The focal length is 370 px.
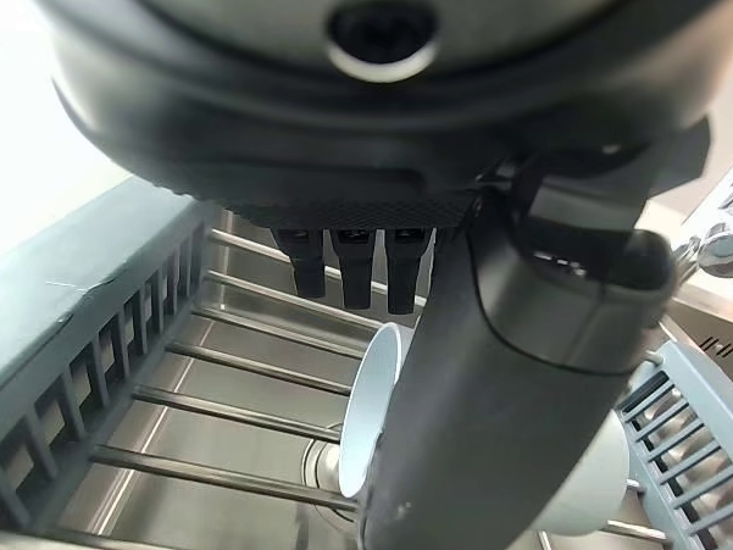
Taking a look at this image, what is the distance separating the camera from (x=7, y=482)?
11.5cm

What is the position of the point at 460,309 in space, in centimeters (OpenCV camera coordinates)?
(1.6, 0.6, 6.2)

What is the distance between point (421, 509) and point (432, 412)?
0.03m

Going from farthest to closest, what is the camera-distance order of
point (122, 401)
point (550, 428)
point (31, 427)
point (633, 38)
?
point (122, 401), point (31, 427), point (550, 428), point (633, 38)

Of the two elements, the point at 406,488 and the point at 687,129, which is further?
the point at 406,488

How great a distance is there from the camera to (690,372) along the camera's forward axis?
0.731ft

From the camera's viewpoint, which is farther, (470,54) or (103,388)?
(103,388)

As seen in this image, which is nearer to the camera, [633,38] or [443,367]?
[633,38]

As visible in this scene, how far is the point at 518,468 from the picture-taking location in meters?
0.07

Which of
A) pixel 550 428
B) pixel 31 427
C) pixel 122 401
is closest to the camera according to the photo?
pixel 550 428

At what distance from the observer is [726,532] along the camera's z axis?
0.596 feet

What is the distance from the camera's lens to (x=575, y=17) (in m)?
0.04

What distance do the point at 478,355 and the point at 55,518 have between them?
0.548ft

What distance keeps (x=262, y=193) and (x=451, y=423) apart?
52 millimetres

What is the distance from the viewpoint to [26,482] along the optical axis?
0.13 m

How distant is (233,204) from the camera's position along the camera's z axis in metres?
0.07

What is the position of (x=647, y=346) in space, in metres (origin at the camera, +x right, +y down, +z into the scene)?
(0.045, 0.011, 0.056)

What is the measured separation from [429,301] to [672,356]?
255mm

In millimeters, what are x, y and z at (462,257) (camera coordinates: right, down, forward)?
(17, -3, 64)

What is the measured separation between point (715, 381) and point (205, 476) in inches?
11.39

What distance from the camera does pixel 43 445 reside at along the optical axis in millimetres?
128

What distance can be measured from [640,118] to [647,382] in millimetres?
277

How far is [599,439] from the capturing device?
0.15 m
